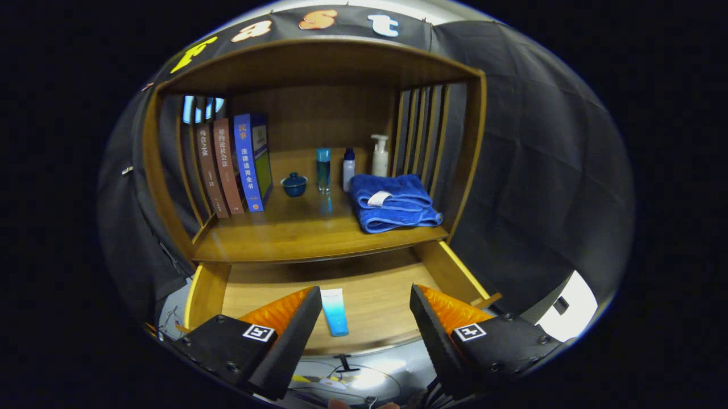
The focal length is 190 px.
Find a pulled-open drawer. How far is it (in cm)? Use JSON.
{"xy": [236, 287], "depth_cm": 30.7}
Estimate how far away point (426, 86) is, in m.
0.33
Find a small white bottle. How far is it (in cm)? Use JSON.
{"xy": [380, 159], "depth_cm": 49.1}
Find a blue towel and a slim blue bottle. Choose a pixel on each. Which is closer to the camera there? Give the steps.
Blue towel: pixel (408, 199), depth ≈ 37.1 cm
Slim blue bottle: pixel (322, 152), depth ≈ 42.9 cm
Comparison: 37.1 < 42.9
Closer: blue towel
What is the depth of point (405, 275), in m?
0.39
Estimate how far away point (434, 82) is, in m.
0.30
